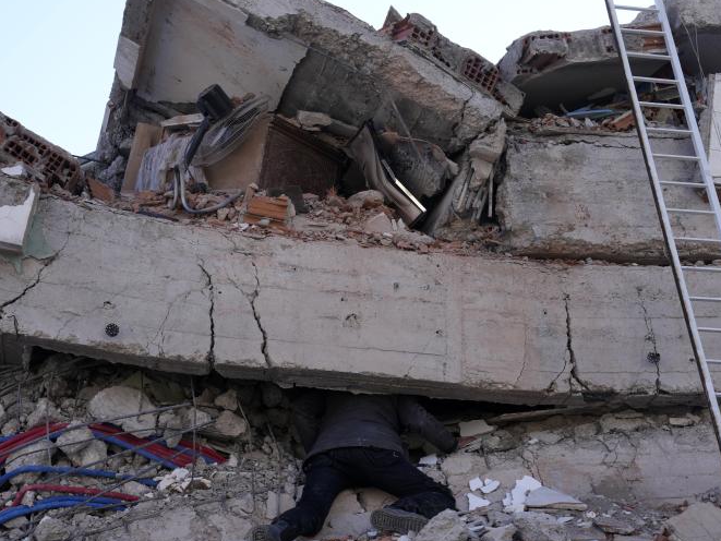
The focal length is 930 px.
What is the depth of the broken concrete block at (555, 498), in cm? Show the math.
Opposite edges: (524, 502), (586, 504)
Actual size ≈ 39.2 cm
Size in the image = √((586 - 524)² + (504 - 502)²) = 62 px
Depth = focal length · actual size / size in the image = 930 · 39.2 / 62 = 588.0 cm
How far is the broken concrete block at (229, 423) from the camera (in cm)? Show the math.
Opposite edges: (203, 428), (248, 434)
Actual size ≈ 30.7 cm
Size in the image = √((248 - 203)² + (434 - 428)²) = 45 px
Depth = focal length · actual size / size in the image = 930 · 30.7 / 45 = 634.5 cm
